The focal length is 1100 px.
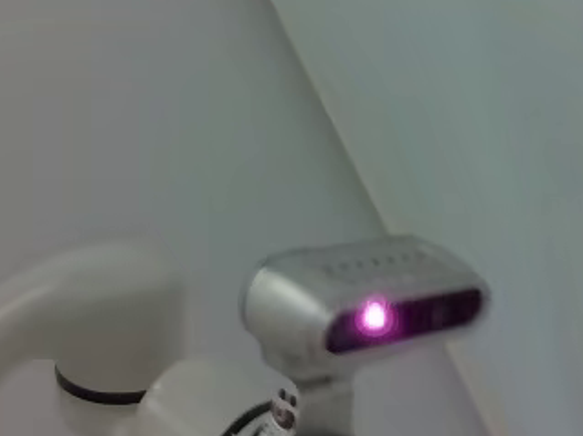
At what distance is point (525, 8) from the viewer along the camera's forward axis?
30.51 inches

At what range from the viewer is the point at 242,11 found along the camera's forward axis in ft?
3.207

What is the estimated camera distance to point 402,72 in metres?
0.896

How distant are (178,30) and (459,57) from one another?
257mm

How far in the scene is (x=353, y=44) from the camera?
3.059ft

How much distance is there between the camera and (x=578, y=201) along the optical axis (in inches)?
31.43

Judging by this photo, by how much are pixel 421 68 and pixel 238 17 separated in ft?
0.617

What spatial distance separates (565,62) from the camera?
76.4 centimetres

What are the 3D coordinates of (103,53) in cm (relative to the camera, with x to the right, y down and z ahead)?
(-15.5, -13.7, 93.5)

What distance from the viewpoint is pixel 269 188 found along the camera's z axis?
0.967 m

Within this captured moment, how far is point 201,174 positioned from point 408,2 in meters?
0.231

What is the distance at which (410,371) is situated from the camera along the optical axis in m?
0.979

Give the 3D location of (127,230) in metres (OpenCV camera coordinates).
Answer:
(-0.133, 0.010, 0.921)

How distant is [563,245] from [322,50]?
0.283 m

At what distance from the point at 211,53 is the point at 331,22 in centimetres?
10.9

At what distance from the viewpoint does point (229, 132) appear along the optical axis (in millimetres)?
963

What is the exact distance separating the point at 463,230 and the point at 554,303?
0.334 feet

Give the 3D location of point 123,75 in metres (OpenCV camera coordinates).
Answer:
(-0.139, -0.119, 0.938)
